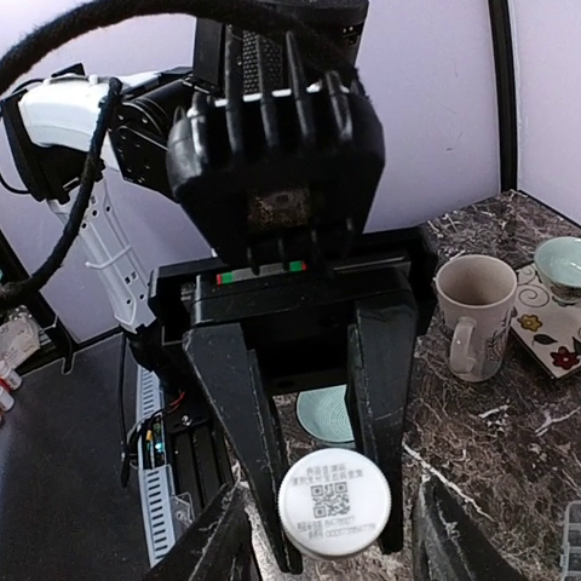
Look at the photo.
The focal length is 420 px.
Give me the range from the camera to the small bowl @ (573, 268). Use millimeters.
The camera is separated from the small bowl @ (573, 268) by 546 millimeters.
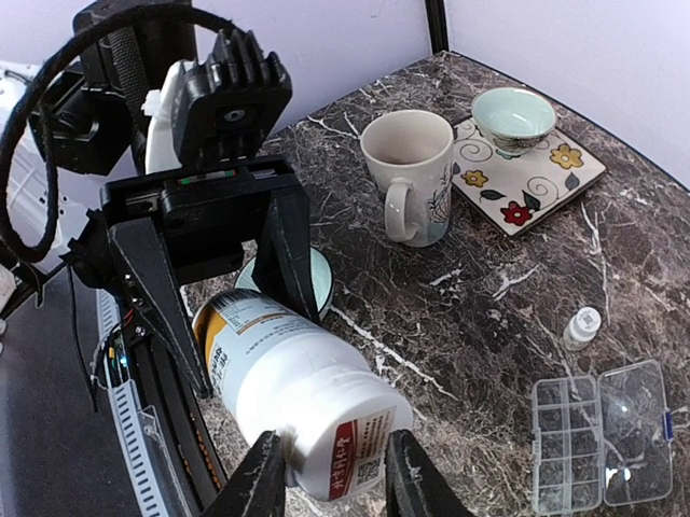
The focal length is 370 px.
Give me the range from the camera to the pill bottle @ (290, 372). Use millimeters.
The camera is separated from the pill bottle @ (290, 372) by 103 millimeters.
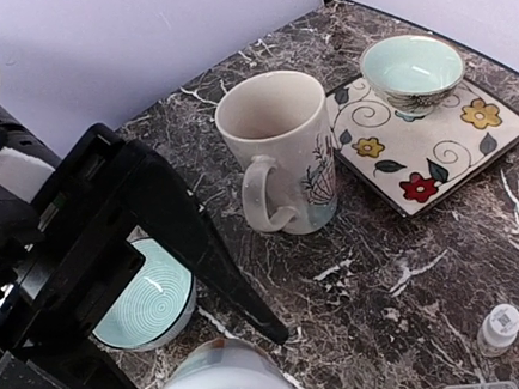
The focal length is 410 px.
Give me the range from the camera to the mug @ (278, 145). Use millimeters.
The camera is separated from the mug @ (278, 145) by 293 millimeters.
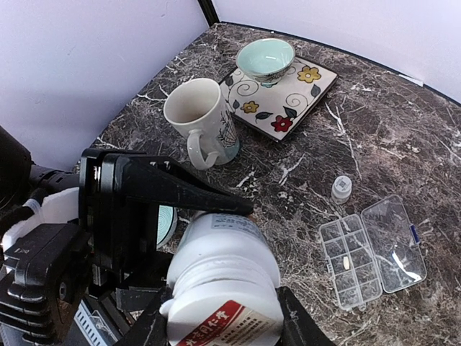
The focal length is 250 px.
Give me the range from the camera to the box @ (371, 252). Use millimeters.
The camera is separated from the box @ (371, 252) by 303 millimeters.
